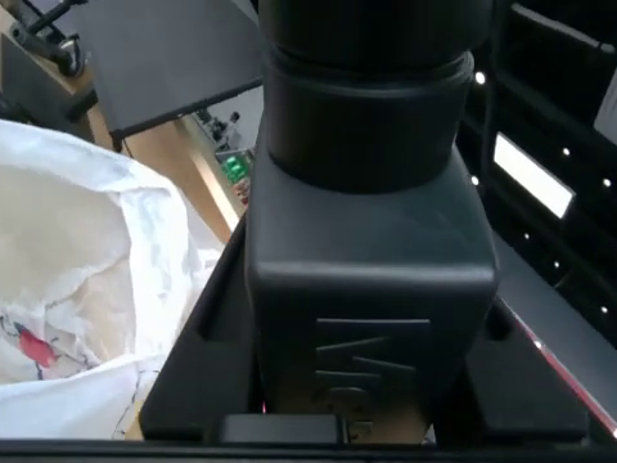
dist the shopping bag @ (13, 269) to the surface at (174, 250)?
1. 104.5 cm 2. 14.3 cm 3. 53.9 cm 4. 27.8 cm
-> 2
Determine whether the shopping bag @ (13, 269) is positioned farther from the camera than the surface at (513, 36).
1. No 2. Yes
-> 1
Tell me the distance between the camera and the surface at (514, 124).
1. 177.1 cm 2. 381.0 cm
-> 2
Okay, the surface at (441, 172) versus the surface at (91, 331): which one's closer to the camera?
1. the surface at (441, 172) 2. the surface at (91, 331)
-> 1
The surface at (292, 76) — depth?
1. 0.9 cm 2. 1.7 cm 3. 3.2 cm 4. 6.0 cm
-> 4
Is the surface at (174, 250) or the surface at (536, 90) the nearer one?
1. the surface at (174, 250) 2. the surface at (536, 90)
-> 1
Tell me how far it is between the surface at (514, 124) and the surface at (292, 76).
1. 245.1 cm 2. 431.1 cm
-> 2
